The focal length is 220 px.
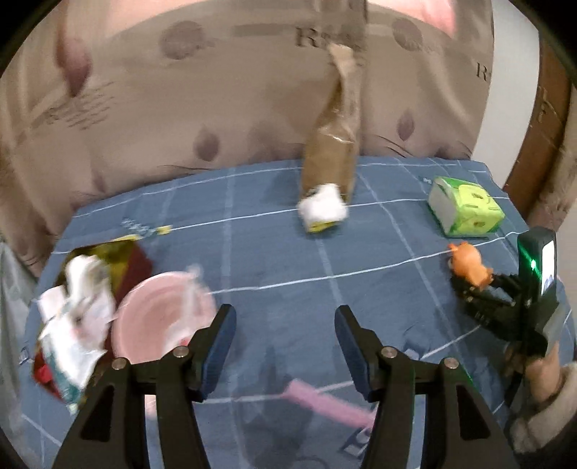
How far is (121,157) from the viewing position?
1.159 ft

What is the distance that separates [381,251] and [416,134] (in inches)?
14.53

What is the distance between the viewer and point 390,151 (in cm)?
45.6

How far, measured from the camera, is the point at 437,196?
11.91 inches

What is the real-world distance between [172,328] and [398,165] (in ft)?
1.684

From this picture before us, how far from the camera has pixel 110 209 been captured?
380 millimetres

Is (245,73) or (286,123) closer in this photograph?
(245,73)

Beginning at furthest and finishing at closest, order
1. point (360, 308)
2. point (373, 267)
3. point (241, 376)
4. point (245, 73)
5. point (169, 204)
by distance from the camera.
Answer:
1. point (169, 204)
2. point (245, 73)
3. point (373, 267)
4. point (360, 308)
5. point (241, 376)

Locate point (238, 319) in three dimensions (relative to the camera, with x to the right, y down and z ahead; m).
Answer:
(-0.050, 0.077, 0.231)

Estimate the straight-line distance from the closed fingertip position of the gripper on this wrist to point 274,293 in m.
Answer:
0.120

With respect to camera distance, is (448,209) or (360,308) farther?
(448,209)

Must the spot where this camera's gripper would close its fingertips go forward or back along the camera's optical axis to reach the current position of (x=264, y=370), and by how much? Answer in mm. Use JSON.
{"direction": "forward", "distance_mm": 62}

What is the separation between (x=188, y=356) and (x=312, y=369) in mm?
157

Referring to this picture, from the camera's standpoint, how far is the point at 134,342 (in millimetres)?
154

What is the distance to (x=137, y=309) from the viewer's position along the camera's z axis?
0.169 meters

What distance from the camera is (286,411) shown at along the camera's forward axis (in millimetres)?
164

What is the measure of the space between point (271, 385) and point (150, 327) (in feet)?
0.429

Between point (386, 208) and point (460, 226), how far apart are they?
13.2cm

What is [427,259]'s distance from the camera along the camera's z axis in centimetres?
26.7

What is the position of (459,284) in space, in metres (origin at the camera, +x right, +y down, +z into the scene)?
(0.236, 0.048, 0.228)

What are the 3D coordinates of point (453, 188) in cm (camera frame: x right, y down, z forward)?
(26.7, -9.5, 26.5)

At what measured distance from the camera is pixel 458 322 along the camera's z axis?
202mm

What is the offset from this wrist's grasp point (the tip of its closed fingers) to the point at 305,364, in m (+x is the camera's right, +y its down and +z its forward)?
(0.021, 0.078, 0.065)

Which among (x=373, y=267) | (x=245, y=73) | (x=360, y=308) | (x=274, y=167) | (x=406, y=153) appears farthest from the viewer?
(x=406, y=153)

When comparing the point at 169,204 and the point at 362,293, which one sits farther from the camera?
the point at 169,204

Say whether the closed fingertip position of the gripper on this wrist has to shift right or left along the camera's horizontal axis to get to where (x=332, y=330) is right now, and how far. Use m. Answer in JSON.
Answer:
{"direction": "right", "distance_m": 0.051}

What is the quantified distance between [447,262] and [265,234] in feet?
0.892
